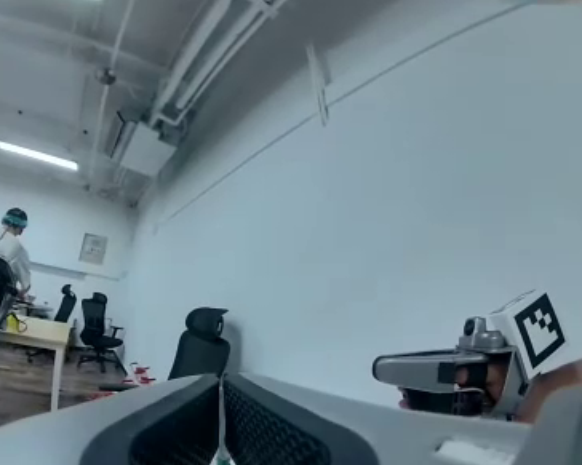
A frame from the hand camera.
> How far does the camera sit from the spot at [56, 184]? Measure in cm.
304.8cm
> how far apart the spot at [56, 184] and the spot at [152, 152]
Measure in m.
2.610m
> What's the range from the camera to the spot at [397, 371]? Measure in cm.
20.6cm
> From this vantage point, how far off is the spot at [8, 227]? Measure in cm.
95.9cm
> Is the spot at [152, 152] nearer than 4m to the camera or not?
yes
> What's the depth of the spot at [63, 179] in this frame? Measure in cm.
311.1cm
